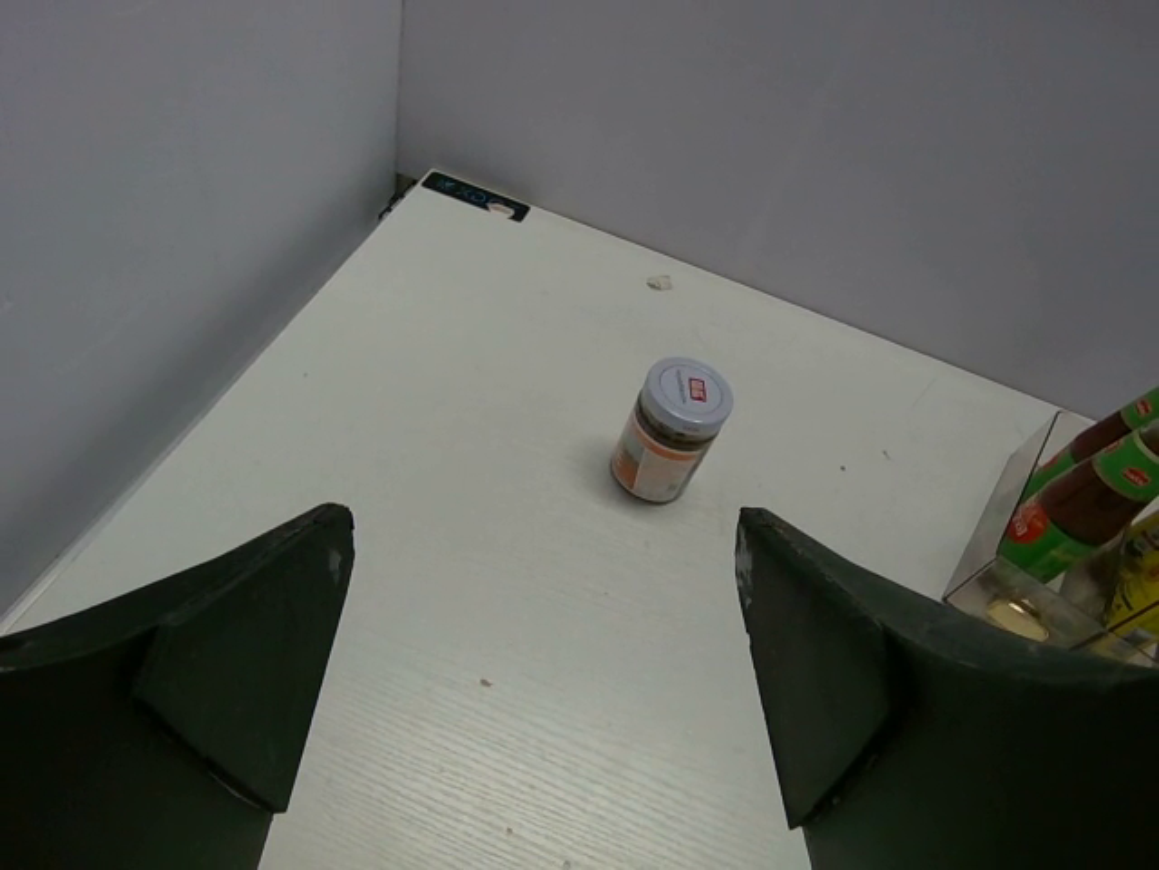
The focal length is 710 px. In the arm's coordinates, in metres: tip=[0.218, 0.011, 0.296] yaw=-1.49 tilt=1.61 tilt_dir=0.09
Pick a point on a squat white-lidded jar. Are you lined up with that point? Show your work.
Squat white-lidded jar: pixel (681, 408)
Going straight down, the gripper lands at: (412, 840)
Offset right in the picture ~ 0.130 m
Offset up in the picture ~ 0.239 m
Picture right, in the arm's axes = (cos(yaw), sin(yaw)) = (cos(-1.49), sin(-1.49)) = (0.081, -0.997)
Picture up, in the arm's axes = (-sin(yaw), cos(yaw)) = (0.997, 0.081)
Move = offset right * picture right + offset up * picture up = 0.130 * (0.081, -0.997) + 0.239 * (0.997, 0.081) = (0.249, -0.110) m
New position = tip + move = (0.218, 0.011) + (0.249, -0.110) = (0.467, -0.099) m
Length of the move = sqrt(0.249**2 + (-0.110)**2) = 0.272 m
Lined up (within 0.02 m)? 0.272 >= 0.02, so no
